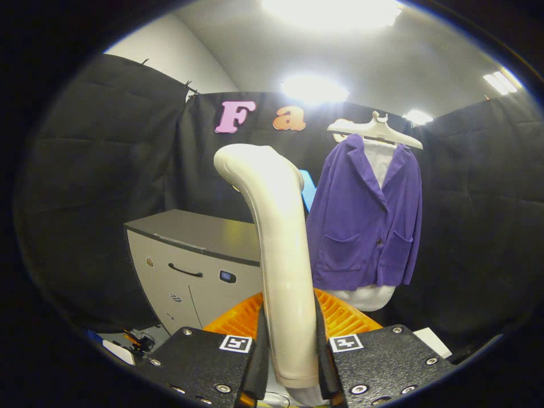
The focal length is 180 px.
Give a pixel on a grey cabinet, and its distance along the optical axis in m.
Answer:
(195, 266), 0.486 m

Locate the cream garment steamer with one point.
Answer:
(277, 249)

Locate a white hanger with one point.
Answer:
(377, 131)

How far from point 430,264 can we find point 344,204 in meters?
0.729

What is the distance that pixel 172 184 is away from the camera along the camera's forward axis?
1004mm

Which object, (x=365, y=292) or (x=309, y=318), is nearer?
(x=309, y=318)

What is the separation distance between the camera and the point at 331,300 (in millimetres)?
104

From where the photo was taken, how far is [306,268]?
0.109m

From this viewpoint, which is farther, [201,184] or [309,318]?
[201,184]

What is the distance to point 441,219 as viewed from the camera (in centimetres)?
60.5

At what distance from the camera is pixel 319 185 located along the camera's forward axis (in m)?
0.455

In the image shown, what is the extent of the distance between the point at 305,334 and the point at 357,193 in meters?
0.406

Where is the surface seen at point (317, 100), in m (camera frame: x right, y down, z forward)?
(0.277, -0.793, 1.001)

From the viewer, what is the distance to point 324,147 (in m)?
0.992

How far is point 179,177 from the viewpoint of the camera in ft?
3.285

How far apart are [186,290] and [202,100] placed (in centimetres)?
121.7

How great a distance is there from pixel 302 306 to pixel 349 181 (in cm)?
39.1

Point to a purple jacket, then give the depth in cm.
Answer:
(368,221), 40.3 cm

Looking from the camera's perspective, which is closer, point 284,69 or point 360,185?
point 360,185

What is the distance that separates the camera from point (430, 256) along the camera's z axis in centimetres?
62.1

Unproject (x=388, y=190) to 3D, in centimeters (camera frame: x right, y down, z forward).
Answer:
(29.8, -4.2, 40.1)
